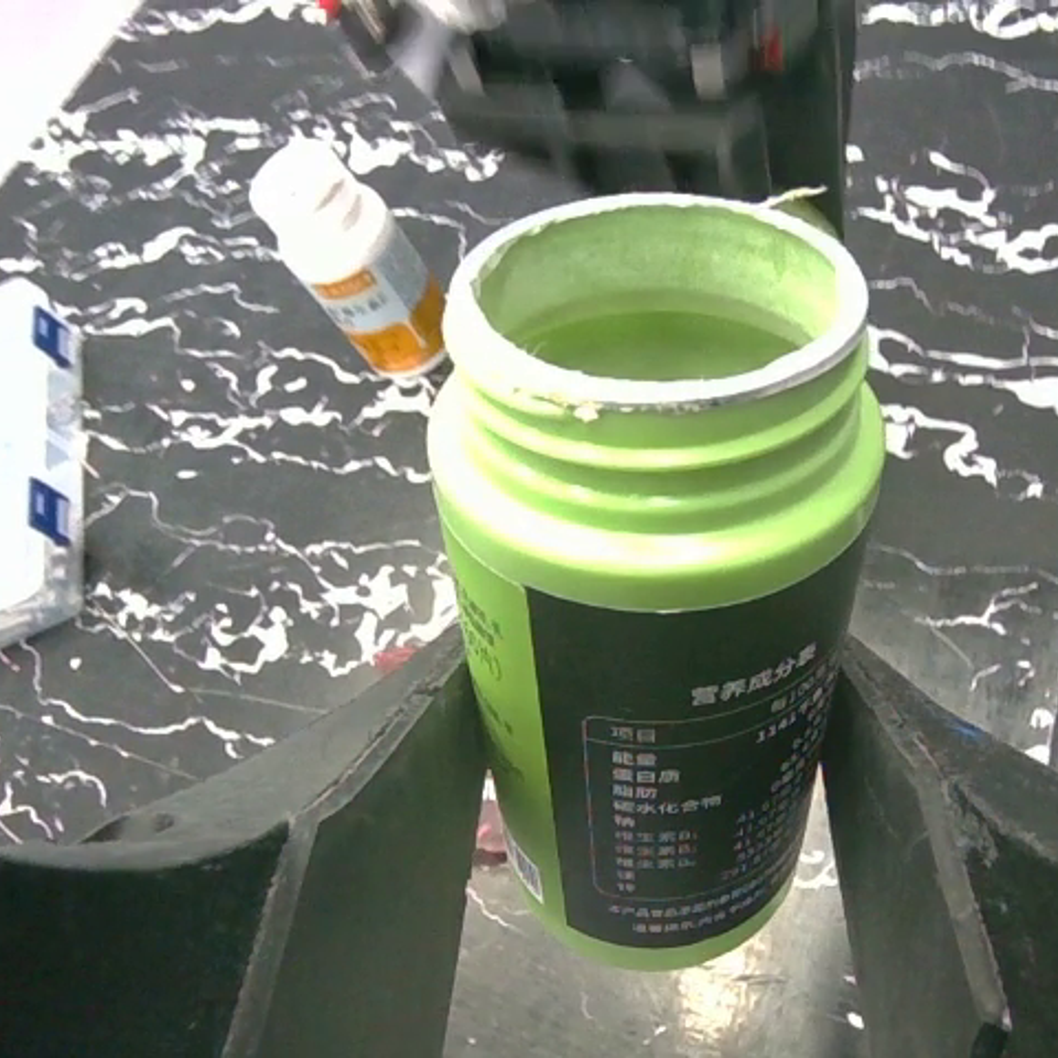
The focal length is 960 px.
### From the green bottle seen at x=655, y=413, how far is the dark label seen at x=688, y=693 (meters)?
0.032 m.

